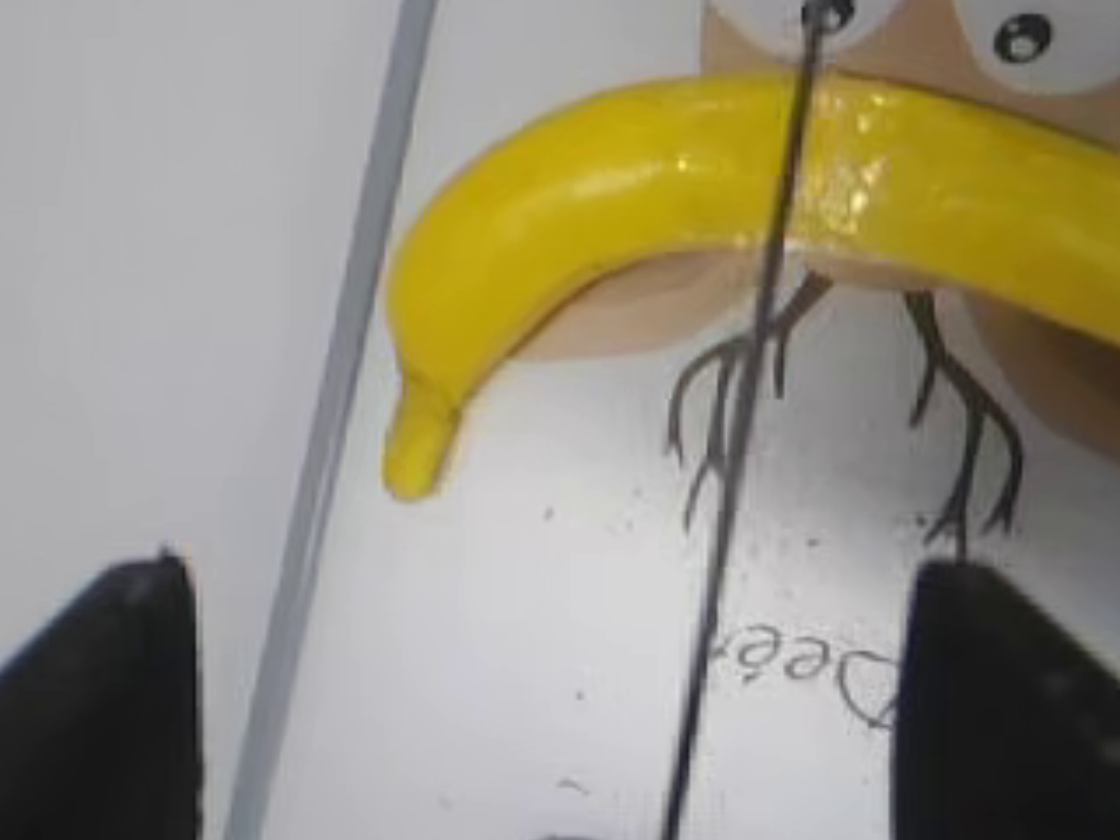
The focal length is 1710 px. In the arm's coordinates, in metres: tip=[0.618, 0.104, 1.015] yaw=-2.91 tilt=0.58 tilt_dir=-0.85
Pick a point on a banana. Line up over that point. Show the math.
Banana: pixel (852, 222)
Going straight down, the gripper lands at: (865, 578)
Error right in the picture ≈ 0.002 m
Error up in the picture ≈ 0.065 m
Picture right, in the arm's axes = (cos(yaw), sin(yaw)) = (cos(-2.91), sin(-2.91)) = (-0.973, -0.230)
Picture up, in the arm's axes = (-sin(yaw), cos(yaw)) = (0.230, -0.973)
Move = error right · picture right + error up · picture up = 0.002 · (-0.973, -0.230) + 0.065 · (0.230, -0.973) = (0.013, -0.064) m
Target = tip + move = (0.618, 0.104) + (0.013, -0.064) = (0.631, 0.040) m
Distance to move = √(0.013² + (-0.064)²) = 0.065 m
Lined up before the move (within 0.02 m)? 0.065 ≥ 0.02, so no
